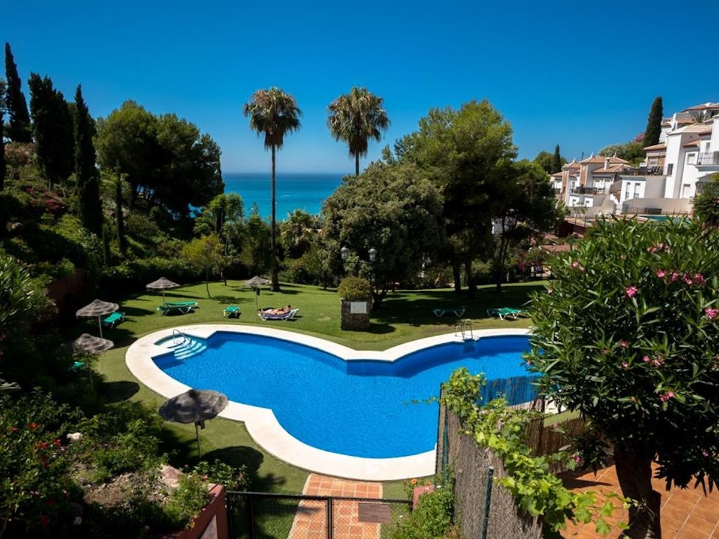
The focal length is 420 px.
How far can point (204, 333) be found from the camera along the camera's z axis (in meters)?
18.6

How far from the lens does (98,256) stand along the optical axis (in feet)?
79.6

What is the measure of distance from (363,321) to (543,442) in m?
12.0

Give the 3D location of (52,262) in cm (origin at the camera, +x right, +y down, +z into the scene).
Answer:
(-1424, -32, 1898)

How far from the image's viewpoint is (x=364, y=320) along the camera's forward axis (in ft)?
64.4

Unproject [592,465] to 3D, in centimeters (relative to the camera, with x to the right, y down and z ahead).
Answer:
(322, 270, 587)

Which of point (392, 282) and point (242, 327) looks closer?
point (242, 327)

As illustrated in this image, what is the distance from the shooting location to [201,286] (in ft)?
93.0

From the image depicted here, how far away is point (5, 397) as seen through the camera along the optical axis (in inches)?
266

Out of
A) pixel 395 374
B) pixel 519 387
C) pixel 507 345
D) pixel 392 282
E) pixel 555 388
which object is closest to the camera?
pixel 555 388

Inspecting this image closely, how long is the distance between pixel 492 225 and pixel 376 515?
20.3 metres

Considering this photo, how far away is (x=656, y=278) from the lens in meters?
4.73

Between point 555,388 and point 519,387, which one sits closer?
point 555,388

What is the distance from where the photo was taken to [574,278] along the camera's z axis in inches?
209

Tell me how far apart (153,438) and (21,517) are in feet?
14.5

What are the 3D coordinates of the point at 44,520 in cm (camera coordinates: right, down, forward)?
(-297, 237, 386)

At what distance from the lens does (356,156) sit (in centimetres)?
2724

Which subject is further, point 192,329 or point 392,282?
point 392,282

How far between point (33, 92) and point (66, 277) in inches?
1005

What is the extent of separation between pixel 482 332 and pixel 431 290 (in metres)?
11.0

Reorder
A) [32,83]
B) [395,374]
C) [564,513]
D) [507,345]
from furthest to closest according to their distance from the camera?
1. [32,83]
2. [507,345]
3. [395,374]
4. [564,513]

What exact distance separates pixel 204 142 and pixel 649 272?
45.4m

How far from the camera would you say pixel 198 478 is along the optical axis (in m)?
6.36
